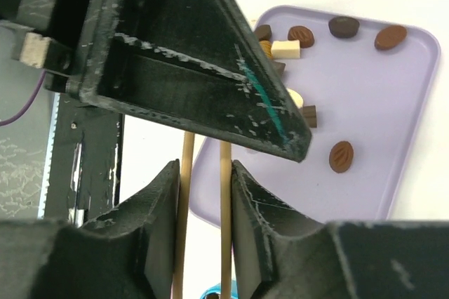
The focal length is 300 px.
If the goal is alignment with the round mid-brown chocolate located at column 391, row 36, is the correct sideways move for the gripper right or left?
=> right
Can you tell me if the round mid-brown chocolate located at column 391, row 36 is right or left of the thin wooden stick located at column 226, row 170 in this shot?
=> right
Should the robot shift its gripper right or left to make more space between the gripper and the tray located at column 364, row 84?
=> left
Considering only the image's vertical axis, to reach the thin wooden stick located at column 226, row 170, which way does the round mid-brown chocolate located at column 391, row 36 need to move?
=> down
